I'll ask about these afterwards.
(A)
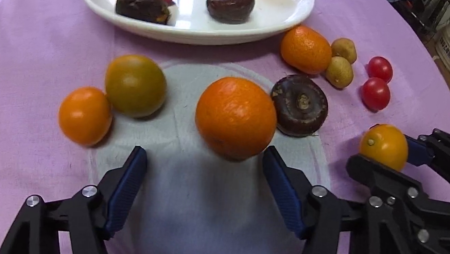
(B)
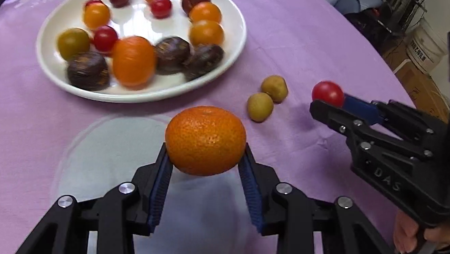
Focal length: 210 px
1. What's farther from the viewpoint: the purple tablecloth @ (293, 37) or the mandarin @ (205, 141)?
the purple tablecloth
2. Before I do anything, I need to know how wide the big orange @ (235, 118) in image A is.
4.3 cm
